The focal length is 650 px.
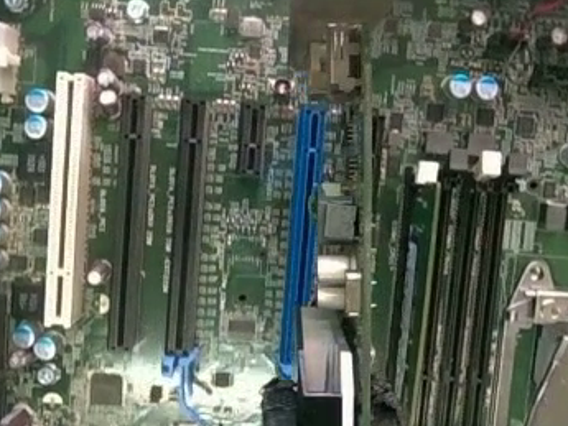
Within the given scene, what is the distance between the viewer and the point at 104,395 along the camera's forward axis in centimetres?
23.6

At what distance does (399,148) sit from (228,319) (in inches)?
3.42

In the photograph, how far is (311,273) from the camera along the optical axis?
0.746 ft

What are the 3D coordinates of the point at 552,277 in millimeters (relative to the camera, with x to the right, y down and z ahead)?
(99, 24, 238)

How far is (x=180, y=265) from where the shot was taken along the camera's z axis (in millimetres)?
231

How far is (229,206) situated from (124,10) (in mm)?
77

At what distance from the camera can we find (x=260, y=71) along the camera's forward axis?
22.8cm

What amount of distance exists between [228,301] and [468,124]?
10.7 cm

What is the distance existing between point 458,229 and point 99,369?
0.456ft

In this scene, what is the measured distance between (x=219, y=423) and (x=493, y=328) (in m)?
0.106

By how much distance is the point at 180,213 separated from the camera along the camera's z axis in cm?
23.0

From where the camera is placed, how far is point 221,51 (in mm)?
227

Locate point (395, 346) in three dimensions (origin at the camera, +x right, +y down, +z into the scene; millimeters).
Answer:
(41, 49, 237)

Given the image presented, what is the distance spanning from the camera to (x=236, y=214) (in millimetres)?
232

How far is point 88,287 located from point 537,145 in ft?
0.556

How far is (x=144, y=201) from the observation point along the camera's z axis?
22.9 centimetres

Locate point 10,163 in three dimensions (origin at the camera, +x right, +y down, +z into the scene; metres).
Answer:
(-0.095, -0.017, 0.226)

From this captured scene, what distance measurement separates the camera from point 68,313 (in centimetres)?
21.9
